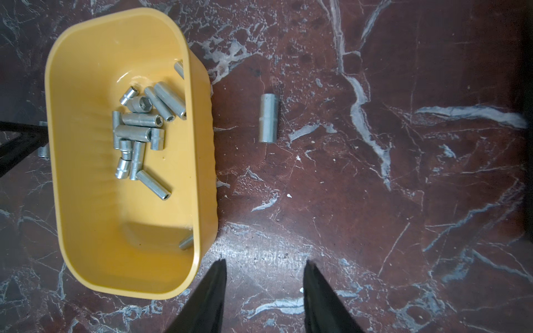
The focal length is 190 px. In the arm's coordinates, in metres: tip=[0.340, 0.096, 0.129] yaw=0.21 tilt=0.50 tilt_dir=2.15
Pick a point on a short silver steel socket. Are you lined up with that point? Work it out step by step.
Short silver steel socket: at (147, 179)
Where the gripper would land: (284, 212)
Offset right in the picture ~ -0.168 m
Offset up in the picture ~ 0.032 m
Picture right, in the arm's axes = (cos(yaw), sin(yaw)) = (cos(0.21), sin(0.21)) = (0.978, 0.208)
Picture up, in the arm's axes = (-sin(yaw), cos(yaw)) = (-0.208, 0.978)
Move = offset right * picture right + offset up * picture up = -0.168 * (0.978, 0.208) + 0.032 * (-0.208, 0.978) = (-0.171, -0.004) m
New position = tip + move = (0.340, 0.096) + (-0.171, -0.004) = (0.169, 0.092) m
Distance to move = sqrt((-0.171)**2 + (-0.004)**2) = 0.171 m
Lined up (within 0.02 m)? 0.171 >= 0.02, so no
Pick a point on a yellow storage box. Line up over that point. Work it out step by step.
Yellow storage box: at (121, 230)
Where the gripper would land: (284, 212)
Offset right in the picture ~ -0.212 m
Offset up in the picture ~ -0.031 m
Picture right, in the arm's axes = (cos(yaw), sin(yaw)) = (cos(0.21), sin(0.21)) = (0.978, 0.208)
Picture up, in the arm's axes = (-sin(yaw), cos(yaw)) = (-0.208, 0.978)
Move = offset right * picture right + offset up * picture up = -0.212 * (0.978, 0.208) + (-0.031) * (-0.208, 0.978) = (-0.201, -0.074) m
New position = tip + move = (0.340, 0.096) + (-0.201, -0.074) = (0.139, 0.022) m
Distance to move = sqrt((-0.201)**2 + (-0.074)**2) = 0.214 m
Lined up before moving (within 0.02 m)? 0.214 >= 0.02, so no
